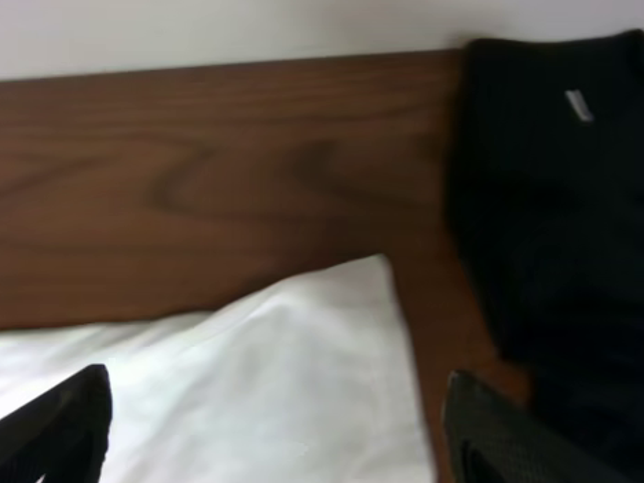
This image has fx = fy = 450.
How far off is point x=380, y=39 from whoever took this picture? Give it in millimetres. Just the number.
291
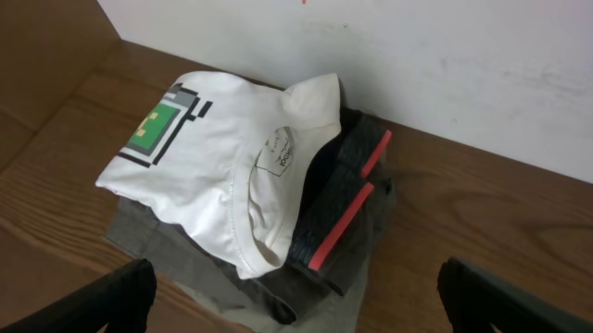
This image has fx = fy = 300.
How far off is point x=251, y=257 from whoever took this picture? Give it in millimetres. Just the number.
273
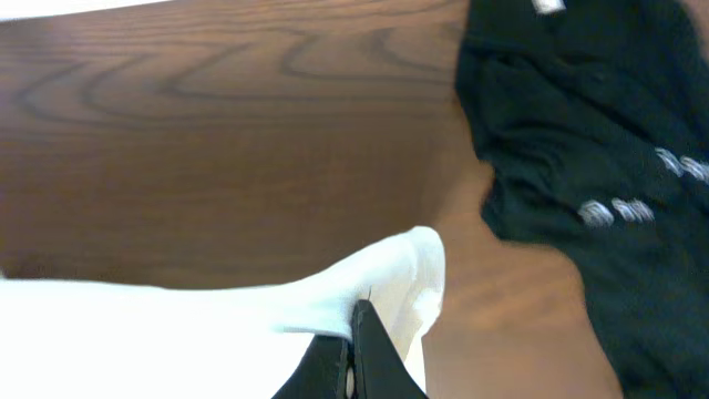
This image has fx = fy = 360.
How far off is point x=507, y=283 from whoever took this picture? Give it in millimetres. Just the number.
316
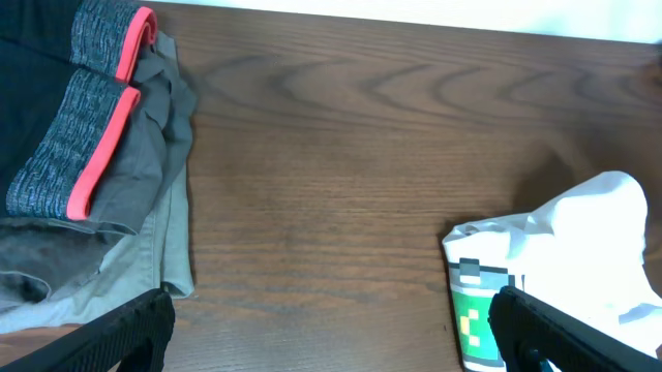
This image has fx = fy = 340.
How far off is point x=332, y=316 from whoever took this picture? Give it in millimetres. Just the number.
337
